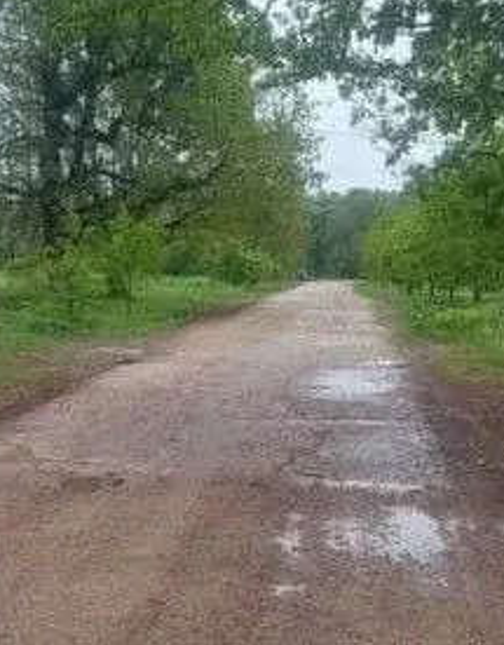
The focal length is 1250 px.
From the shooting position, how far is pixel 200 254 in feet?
124

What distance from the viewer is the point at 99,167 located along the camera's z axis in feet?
103

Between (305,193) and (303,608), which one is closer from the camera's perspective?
(303,608)

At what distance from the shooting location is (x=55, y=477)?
8.60 meters

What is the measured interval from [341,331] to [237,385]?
12.7 meters

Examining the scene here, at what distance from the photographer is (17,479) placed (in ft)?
27.8

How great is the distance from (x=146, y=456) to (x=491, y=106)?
4.61 metres

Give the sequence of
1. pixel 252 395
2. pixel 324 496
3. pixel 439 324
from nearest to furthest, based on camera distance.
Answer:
pixel 324 496 → pixel 252 395 → pixel 439 324

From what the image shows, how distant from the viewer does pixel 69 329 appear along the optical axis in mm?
24078

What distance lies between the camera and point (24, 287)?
83.7ft

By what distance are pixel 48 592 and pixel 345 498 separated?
287 cm

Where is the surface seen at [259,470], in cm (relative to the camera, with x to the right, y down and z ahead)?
(5, 105, 914)

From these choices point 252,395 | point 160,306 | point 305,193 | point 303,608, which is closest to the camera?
point 303,608

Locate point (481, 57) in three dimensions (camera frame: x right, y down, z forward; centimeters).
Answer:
(204, -235, 1098)

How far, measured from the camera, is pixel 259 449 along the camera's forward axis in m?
10.1

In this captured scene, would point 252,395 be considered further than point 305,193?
No

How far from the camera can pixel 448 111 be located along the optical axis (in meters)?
11.7

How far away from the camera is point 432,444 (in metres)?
10.9

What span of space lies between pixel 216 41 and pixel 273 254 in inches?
1303

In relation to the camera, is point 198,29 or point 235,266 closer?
point 198,29

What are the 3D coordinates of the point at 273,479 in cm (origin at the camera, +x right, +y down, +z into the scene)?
(14, 108, 881)

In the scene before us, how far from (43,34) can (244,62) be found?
1389 centimetres

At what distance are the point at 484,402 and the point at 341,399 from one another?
1.67 meters
